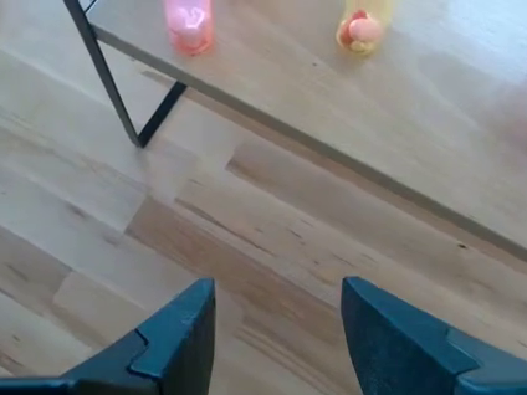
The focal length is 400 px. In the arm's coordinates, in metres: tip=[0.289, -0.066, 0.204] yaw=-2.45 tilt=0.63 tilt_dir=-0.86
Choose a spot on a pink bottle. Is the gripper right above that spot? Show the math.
Pink bottle: at (190, 24)
Spot straight below the gripper: (263, 321)
Offset right in the image ≈ -0.039 m
Offset up in the image ≈ 0.135 m
Image right, in the arm's axes = (cos(yaw), sin(yaw)) = (cos(-2.45), sin(-2.45)) = (-0.770, -0.638)
Image up, in the arm's axes = (-sin(yaw), cos(yaw)) = (0.638, -0.770)
Move = offset right * image right + offset up * image up = -0.039 * (-0.770, -0.638) + 0.135 * (0.638, -0.770) = (0.116, -0.079) m
New position = tip + move = (0.289, -0.066) + (0.116, -0.079) = (0.405, -0.145) m
Distance to move = sqrt(0.116^2 + (-0.079)^2) = 0.140 m
Lined up (within 0.02 m)? 0.140 >= 0.02, so no
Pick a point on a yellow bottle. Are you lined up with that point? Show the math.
Yellow bottle: at (369, 32)
Spot straight below the gripper: (263, 321)
Offset right in the image ≈ 0.051 m
Offset up in the image ≈ 0.137 m
Image right, in the arm's axes = (cos(yaw), sin(yaw)) = (cos(-2.45), sin(-2.45)) = (-0.770, -0.638)
Image up, in the arm's axes = (-sin(yaw), cos(yaw)) = (0.638, -0.770)
Move = offset right * image right + offset up * image up = 0.051 * (-0.770, -0.638) + 0.137 * (0.638, -0.770) = (0.048, -0.138) m
New position = tip + move = (0.289, -0.066) + (0.048, -0.138) = (0.337, -0.204) m
Distance to move = sqrt(0.048^2 + (-0.138)^2) = 0.146 m
Lined up (within 0.02 m)? 0.146 >= 0.02, so no
